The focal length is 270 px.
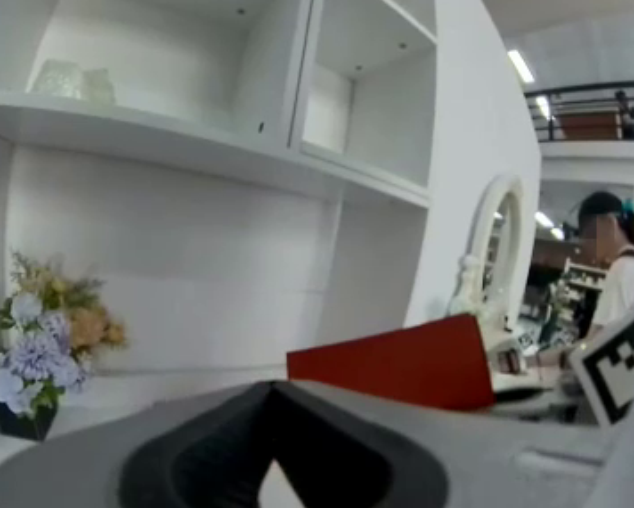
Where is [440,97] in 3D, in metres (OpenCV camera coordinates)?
(0.235, -0.281, 0.446)

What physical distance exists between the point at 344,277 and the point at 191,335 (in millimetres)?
360

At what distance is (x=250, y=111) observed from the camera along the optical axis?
1.226 ft

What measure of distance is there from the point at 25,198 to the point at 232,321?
465 millimetres

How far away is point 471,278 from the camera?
1.072 m

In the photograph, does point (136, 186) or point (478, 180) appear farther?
point (478, 180)

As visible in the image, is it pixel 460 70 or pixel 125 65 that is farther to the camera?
pixel 460 70

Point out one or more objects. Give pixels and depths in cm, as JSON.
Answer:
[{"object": "book", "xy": [394, 364], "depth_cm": 26.1}]

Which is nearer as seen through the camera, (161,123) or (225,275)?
(161,123)

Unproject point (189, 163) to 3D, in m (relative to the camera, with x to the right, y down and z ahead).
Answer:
(-0.196, -0.146, 0.378)

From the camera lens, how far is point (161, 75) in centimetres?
37.1

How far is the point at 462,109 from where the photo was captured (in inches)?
36.51

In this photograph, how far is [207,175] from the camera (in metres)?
0.461

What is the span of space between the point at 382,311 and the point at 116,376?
54.3 centimetres

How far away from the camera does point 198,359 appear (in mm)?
516

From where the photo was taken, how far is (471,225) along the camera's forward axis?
1.084 m

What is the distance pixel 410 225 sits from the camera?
0.494 metres

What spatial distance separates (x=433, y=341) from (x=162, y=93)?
1.780 feet
